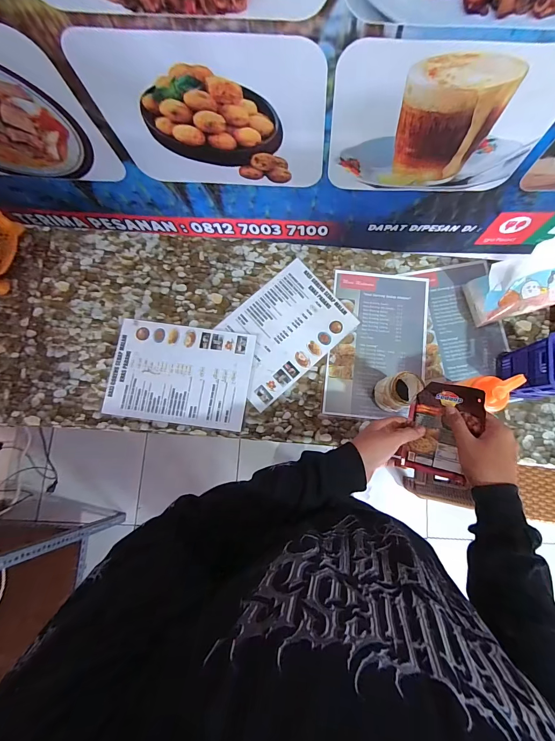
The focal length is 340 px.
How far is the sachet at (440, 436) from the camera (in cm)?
52.6
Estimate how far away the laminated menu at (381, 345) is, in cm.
74.8
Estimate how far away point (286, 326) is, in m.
0.74
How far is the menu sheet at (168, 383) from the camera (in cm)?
73.0
